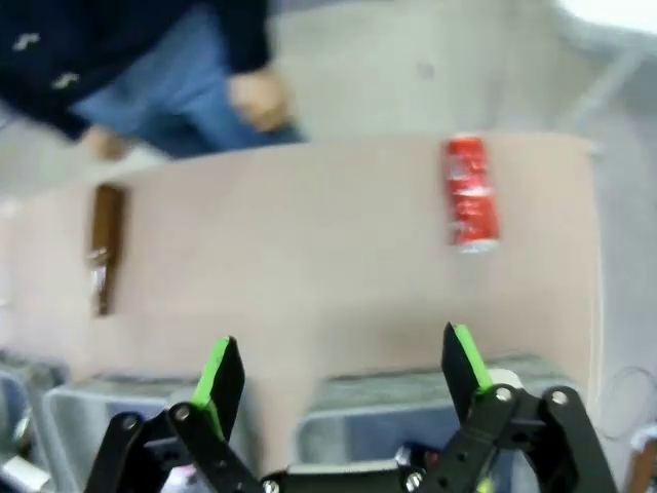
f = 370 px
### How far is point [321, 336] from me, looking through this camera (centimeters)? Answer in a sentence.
The estimated depth of point [321, 336] from the camera is 43.9cm.

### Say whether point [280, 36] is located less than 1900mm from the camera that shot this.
yes

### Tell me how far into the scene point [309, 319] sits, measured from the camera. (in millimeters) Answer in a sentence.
The distance between the lens and point [309, 319] is 444mm.

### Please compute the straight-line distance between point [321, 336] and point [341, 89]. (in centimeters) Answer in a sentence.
The estimated distance from point [341, 89] to point [321, 336] is 121.1cm.

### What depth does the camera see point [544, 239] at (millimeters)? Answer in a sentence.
Seen from the camera, point [544, 239] lies at a depth of 399mm.

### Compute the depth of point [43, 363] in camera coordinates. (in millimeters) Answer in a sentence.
The range from the camera to point [43, 363] is 517mm.

